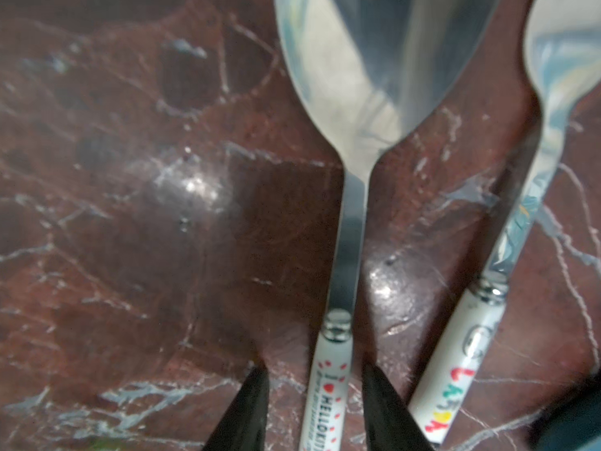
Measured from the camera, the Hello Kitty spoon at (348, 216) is 64 mm away.
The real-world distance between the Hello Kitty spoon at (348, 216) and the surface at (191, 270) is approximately 45 mm.
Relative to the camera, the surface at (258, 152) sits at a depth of 62 mm.
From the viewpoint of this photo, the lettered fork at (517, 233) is 64 mm away.
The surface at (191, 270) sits 76 mm from the camera.
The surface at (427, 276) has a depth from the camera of 78 mm.
